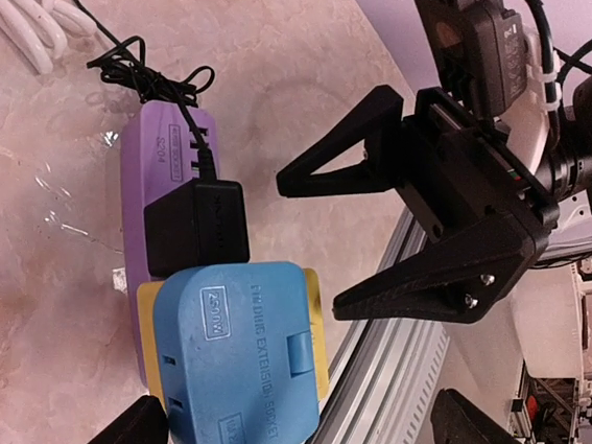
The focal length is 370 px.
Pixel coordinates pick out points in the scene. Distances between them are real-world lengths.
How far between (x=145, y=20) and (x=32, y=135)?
0.399 ft

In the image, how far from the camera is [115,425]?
2.84 inches

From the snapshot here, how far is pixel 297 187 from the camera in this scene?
188 mm

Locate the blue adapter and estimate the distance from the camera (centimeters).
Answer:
[239,367], 9.9 centimeters

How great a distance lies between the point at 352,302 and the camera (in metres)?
0.142

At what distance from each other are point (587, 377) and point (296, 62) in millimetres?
3892

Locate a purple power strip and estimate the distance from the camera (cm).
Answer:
(167,158), 18.5 cm

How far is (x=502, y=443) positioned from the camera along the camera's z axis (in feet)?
0.195

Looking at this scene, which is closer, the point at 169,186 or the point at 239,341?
the point at 239,341

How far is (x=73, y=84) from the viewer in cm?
18.1

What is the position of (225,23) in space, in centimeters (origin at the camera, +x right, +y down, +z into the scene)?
(-6.0, -16.8, 27.8)

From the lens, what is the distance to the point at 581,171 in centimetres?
16.4

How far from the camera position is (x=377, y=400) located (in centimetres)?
31.3

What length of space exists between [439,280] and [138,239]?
0.460 feet

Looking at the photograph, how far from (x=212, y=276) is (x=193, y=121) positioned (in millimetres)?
125

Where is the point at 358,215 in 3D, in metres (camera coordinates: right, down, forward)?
(0.060, -0.006, 0.348)

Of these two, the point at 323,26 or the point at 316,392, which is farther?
the point at 323,26

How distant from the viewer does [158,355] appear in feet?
0.307
